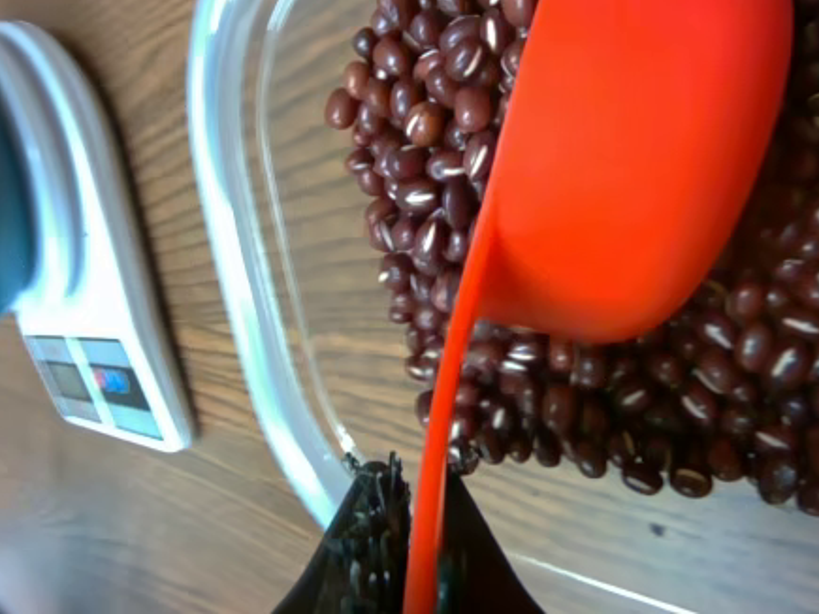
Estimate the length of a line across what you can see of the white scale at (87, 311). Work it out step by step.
Real span ≈ 21.1 cm
Opposite edges: (10, 23), (123, 437)
Span in pixels = √((123 - 10)² + (437 - 23)²) = 429 px
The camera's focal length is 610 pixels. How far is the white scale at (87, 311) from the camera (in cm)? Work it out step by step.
Depth = focal length · real span / span in pixels = 610 · 21.1 / 429 = 30.0 cm
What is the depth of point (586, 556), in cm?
16.9
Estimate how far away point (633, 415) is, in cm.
10.6
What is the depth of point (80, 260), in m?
0.281
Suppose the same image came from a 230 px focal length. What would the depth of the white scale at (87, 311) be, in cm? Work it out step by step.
Depth = focal length · real span / span in pixels = 230 · 21.1 / 429 = 11.3 cm
